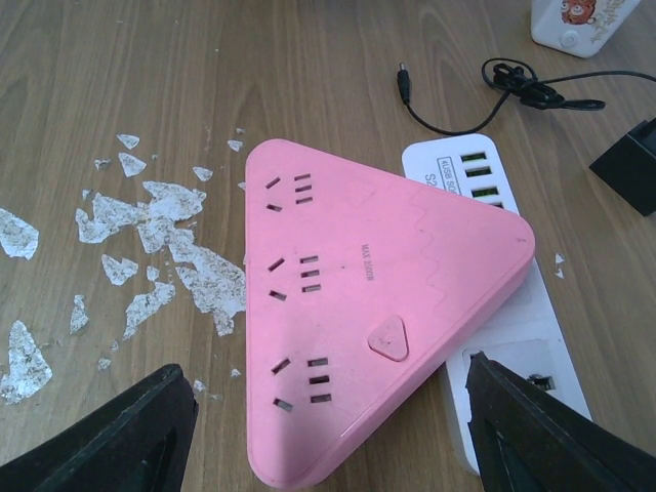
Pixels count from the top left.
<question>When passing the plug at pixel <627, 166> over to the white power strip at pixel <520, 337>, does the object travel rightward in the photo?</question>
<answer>No.</answer>
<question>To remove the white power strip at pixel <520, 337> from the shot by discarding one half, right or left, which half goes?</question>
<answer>Right.</answer>
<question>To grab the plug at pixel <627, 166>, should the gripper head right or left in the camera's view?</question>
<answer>Right.</answer>
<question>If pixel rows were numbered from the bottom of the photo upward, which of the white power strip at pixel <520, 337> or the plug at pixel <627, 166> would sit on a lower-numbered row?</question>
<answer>The white power strip.</answer>
